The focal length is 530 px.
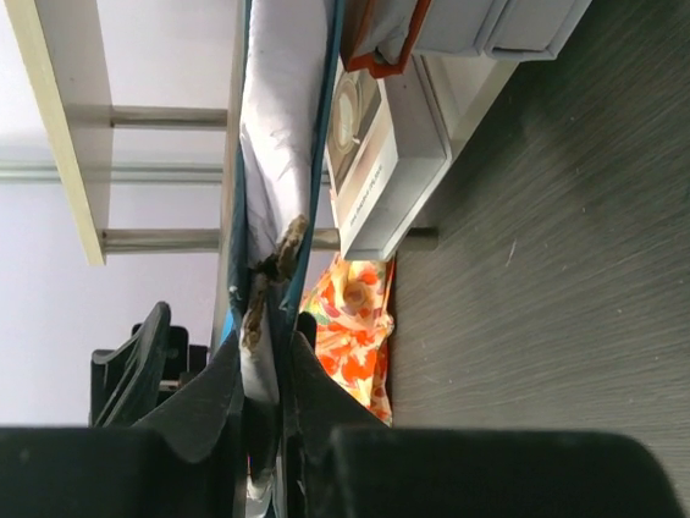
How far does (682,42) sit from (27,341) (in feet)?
2.746

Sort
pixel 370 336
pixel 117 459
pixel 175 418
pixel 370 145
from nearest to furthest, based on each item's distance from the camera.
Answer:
pixel 117 459 → pixel 175 418 → pixel 370 145 → pixel 370 336

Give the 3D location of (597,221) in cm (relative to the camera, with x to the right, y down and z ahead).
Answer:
(15.9, -2.3, 36.0)

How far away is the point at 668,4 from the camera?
0.313m

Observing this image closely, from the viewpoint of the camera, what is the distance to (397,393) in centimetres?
66.2

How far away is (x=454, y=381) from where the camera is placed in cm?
52.8

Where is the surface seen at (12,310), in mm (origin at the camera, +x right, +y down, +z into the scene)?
(-518, 81, 762)

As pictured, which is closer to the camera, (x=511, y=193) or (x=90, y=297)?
(x=511, y=193)

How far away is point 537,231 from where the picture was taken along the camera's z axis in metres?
0.414

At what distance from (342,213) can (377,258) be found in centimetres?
5.7

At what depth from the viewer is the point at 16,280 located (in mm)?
777

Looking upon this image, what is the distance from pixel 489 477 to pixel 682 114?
0.331m

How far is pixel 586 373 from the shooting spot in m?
0.367

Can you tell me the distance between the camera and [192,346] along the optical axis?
0.379 metres

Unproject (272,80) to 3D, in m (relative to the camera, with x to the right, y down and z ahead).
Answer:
(-0.014, -0.034, 0.102)

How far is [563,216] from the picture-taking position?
38.8 cm

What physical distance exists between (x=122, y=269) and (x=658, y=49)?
0.750m

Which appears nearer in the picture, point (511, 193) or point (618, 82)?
point (618, 82)

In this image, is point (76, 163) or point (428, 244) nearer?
point (76, 163)

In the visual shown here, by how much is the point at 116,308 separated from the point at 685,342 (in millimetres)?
742

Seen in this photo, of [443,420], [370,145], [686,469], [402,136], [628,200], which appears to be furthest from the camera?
[443,420]

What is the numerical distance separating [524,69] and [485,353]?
9.22 inches

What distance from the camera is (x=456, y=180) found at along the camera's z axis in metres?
0.527
